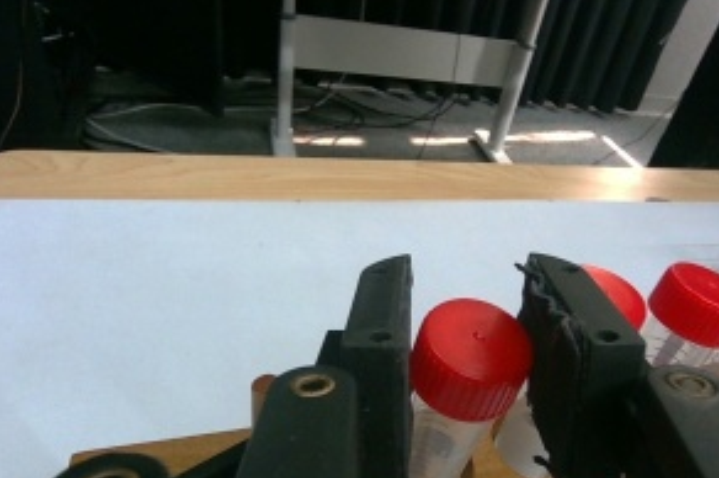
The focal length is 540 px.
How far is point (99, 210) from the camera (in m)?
0.308
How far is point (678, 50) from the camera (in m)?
2.526
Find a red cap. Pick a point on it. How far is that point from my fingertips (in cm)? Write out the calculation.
Where the fingertips would meet: pixel (464, 320), depth: about 11.4 cm
Red cap: pixel (471, 353), depth: about 8.6 cm
Ahead = object depth - fingertip depth = 8.6 - 11.4 = -2.8 cm
Right of the fingertips: about -0.1 cm
Down from the fingertips: about 0.4 cm
Straight-line distance = sqrt(ahead^2 + right^2 + down^2) = sqrt((-2.8)^2 + (-0.1)^2 + 0.4^2) = 2.8 cm
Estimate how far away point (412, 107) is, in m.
2.140
